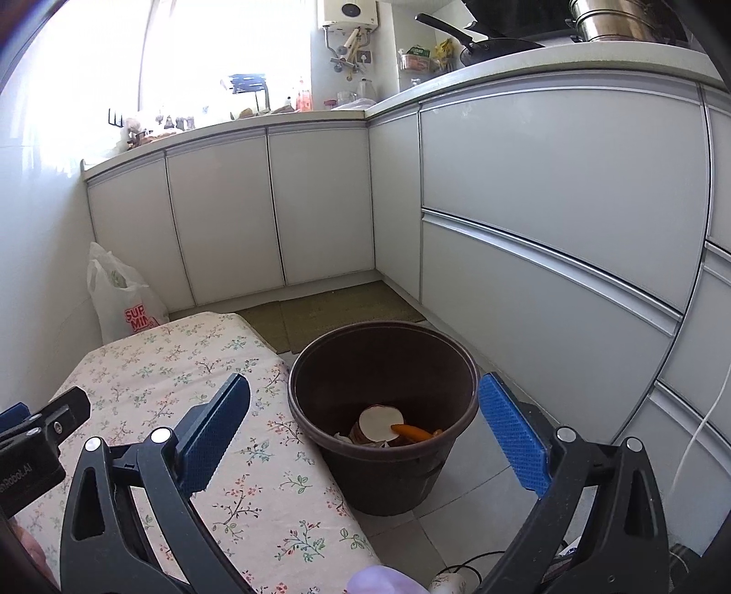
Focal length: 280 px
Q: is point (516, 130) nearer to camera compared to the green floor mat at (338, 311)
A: Yes
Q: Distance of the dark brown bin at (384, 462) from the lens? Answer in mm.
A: Approximately 255 millimeters
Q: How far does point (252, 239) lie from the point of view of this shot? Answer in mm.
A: Approximately 1024 millimeters
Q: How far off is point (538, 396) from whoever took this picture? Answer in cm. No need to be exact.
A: Approximately 50 centimeters
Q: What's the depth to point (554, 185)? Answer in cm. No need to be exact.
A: Approximately 37 centimeters
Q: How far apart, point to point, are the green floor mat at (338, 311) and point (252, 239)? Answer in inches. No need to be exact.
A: Approximately 18 inches
